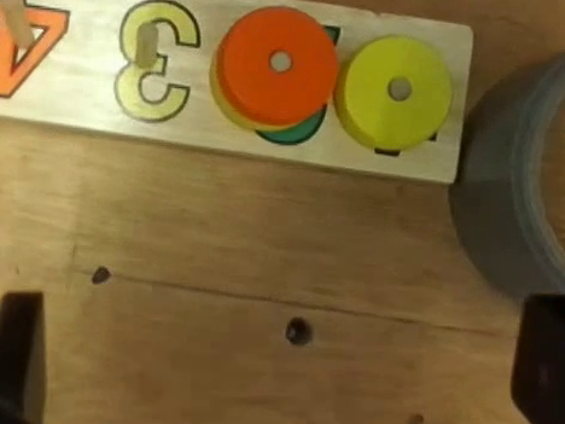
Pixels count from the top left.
Judging by eye, the point at (156, 30) is 292mm from the camera.
Judging by eye, the point at (420, 307) is 316mm from the camera.
Judging by eye, the point at (69, 155) is 297mm from the camera.
Judging by eye, the point at (44, 137) is 295mm from the camera.
Judging by eye, the point at (379, 39) is 296mm from the camera.
Judging by eye, the point at (315, 40) is 281mm from the camera.
The point at (511, 312) appears at a camera distance of 322mm.
The Euclidean distance from the point at (379, 39) to the point at (420, 307) measures 92mm.
